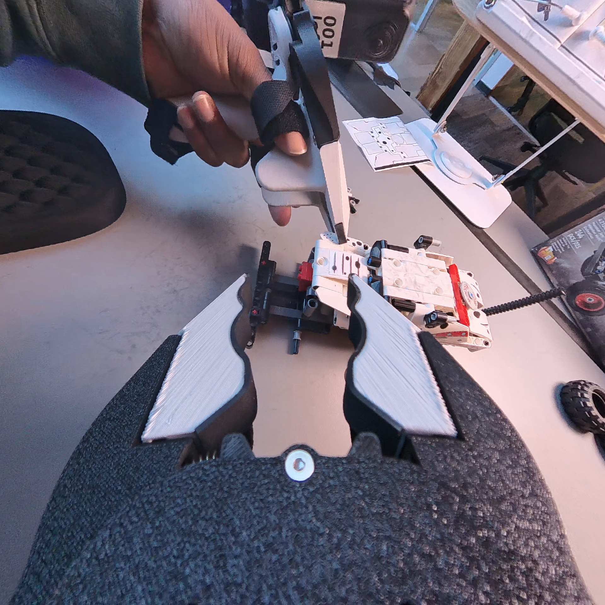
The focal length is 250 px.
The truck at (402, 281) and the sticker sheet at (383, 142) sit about 324 mm from each other.
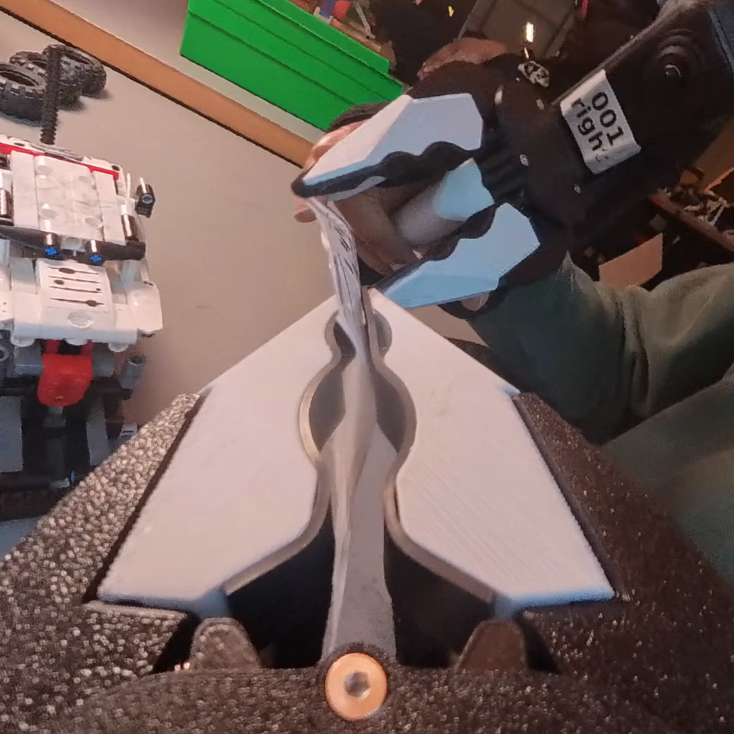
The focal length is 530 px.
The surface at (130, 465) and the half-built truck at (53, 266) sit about 160 mm from each other.
